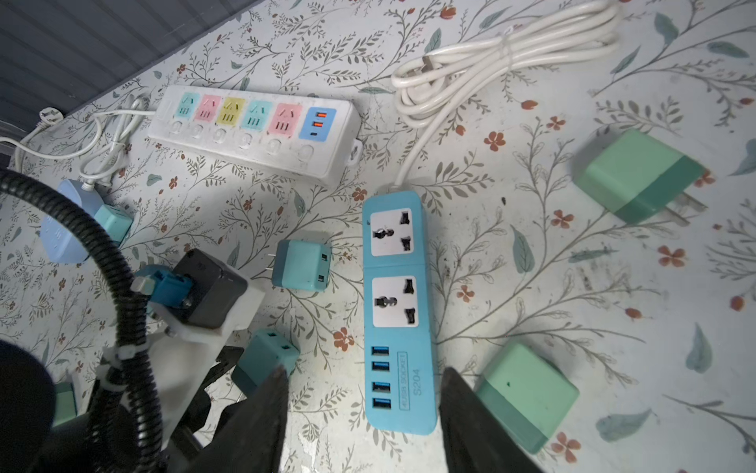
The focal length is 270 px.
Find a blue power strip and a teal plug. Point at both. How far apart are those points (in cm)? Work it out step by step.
Blue power strip: pixel (400, 355), depth: about 18.6 cm
Teal plug: pixel (303, 258), depth: about 23.6 cm
Offset across the image: about 9.8 cm
Depth offset = 23.6 - 18.6 = 5.0 cm
Straight-line distance = sqrt(offset across the image^2 + depth offset^2) = sqrt(9.8^2 + 5.0^2) = 11.0 cm
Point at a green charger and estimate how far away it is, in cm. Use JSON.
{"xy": [642, 173], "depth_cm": 16.5}
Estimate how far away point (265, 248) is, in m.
0.285
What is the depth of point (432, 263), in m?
0.222
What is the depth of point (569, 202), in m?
0.198
